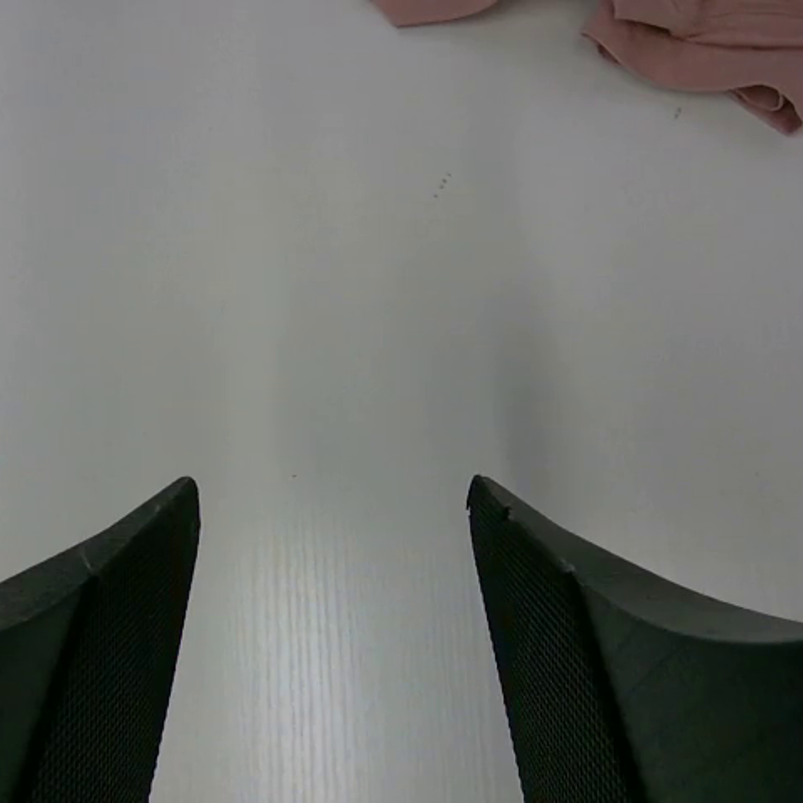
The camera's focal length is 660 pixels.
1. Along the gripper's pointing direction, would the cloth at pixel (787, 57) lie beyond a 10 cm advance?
yes
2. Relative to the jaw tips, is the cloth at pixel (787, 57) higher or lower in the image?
higher
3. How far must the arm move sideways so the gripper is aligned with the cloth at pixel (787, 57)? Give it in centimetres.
19.2 cm right
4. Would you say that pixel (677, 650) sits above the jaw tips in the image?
no
